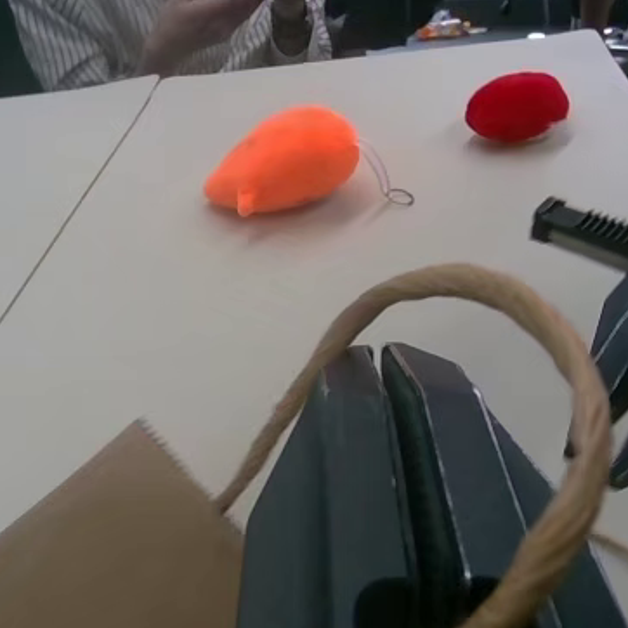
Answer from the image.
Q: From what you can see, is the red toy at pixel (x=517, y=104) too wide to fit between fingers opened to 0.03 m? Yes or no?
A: yes
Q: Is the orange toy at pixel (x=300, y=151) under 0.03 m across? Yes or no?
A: no
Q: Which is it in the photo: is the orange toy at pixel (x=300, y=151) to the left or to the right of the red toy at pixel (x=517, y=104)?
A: left
